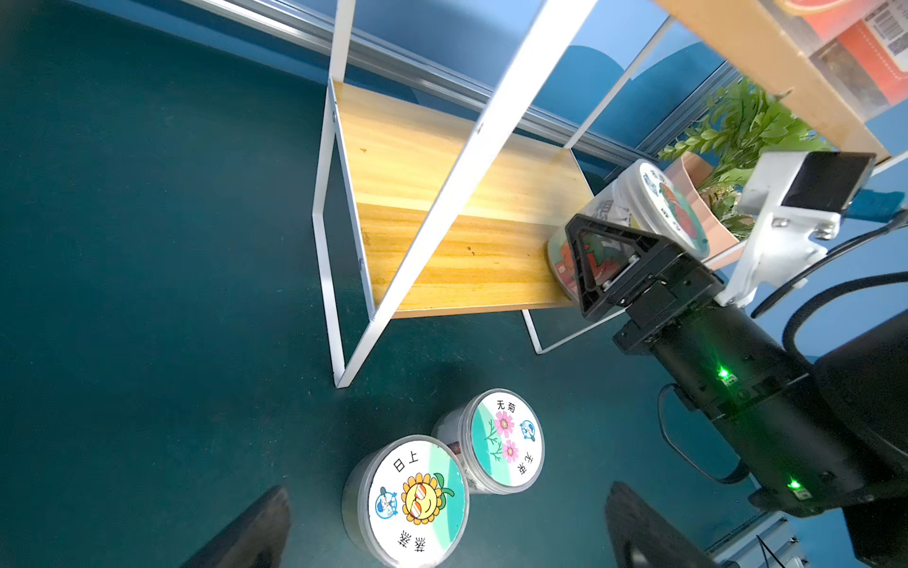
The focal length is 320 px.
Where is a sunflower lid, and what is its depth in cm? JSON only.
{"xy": [417, 493], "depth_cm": 22.5}
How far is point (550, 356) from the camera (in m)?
0.451
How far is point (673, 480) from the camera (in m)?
0.462
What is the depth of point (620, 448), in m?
0.440
